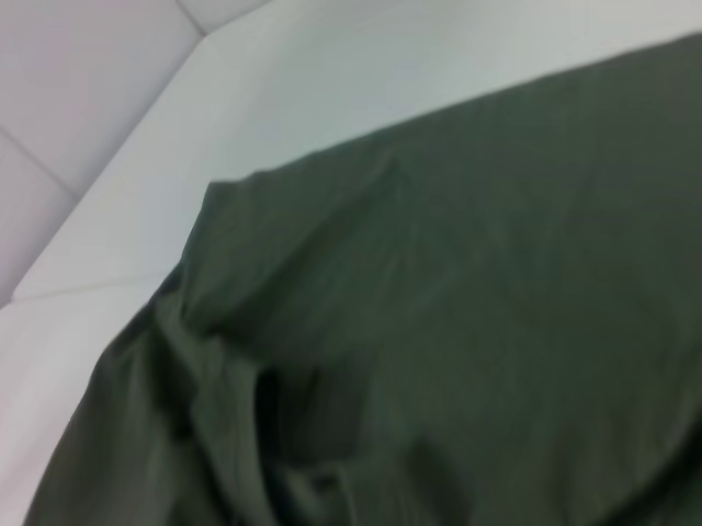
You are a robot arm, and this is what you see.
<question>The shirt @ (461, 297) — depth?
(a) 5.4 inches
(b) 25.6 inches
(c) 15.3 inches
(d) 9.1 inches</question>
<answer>(c)</answer>
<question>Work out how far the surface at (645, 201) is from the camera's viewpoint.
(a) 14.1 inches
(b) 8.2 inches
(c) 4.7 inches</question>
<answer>(a)</answer>
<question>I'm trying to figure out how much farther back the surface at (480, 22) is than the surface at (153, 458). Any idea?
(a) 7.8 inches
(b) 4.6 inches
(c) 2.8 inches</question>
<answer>(a)</answer>
